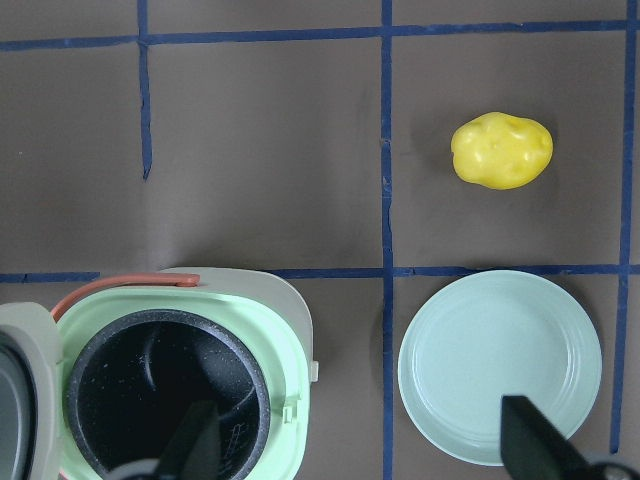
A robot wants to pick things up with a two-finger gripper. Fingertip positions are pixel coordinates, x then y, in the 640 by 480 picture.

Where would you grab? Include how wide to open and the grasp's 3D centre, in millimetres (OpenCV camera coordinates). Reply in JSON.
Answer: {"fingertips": [[484, 198], [506, 107]], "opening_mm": 88, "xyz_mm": [166, -83, 446]}

